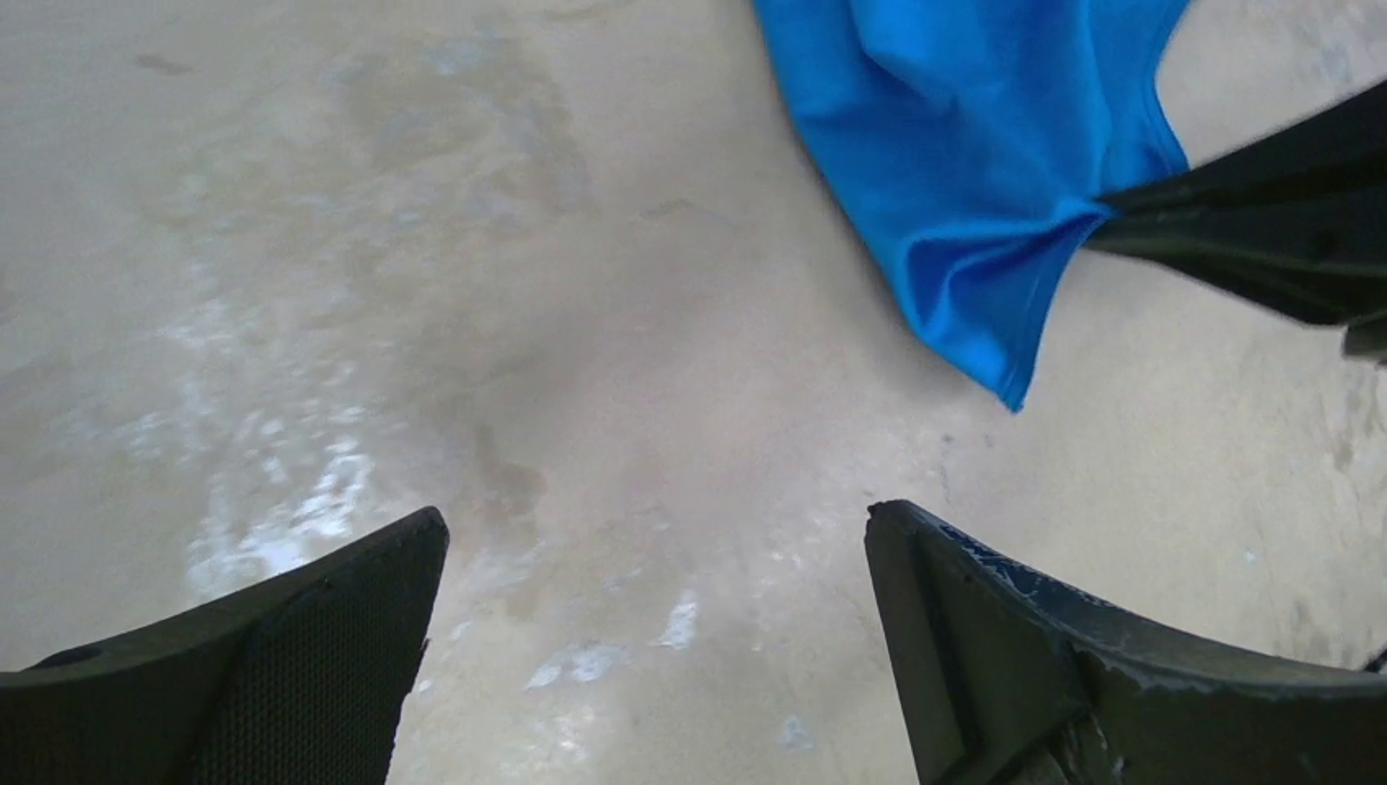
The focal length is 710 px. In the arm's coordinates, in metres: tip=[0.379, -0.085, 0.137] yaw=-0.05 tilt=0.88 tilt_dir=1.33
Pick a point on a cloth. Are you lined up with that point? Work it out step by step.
Cloth: pixel (975, 105)
Going straight down, the gripper lands at: (607, 473)
Error right in the picture ≈ 0.130 m
Error up in the picture ≈ 0.138 m
Picture right, in the arm's axes = (cos(yaw), sin(yaw)) = (cos(-0.05), sin(-0.05)) = (0.999, -0.050)
Picture up, in the arm's axes = (-sin(yaw), cos(yaw)) = (0.050, 0.999)
Move = error right × picture right + error up × picture up = 0.130 × (0.999, -0.050) + 0.138 × (0.050, 0.999) = (0.137, 0.131) m
Goal = tip + move = (0.379, -0.085) + (0.137, 0.131) = (0.516, 0.046) m
Distance to move = √(0.137² + 0.131²) = 0.190 m
Lined up (within 0.02 m)? 0.190 ≥ 0.02, so no
